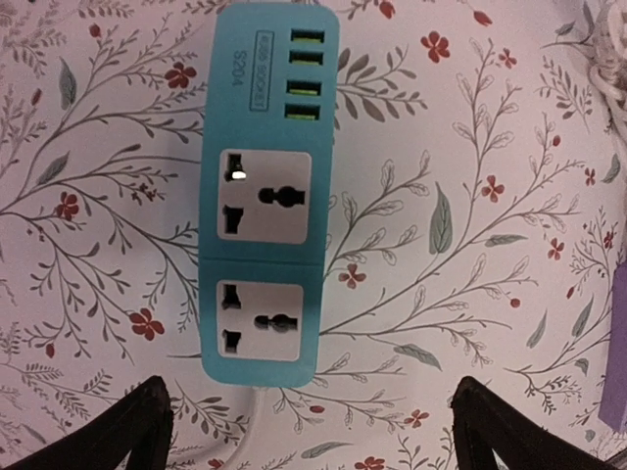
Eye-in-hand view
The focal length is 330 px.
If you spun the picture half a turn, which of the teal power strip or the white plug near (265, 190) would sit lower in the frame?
The teal power strip.
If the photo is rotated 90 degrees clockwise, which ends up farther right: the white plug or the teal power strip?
The teal power strip.
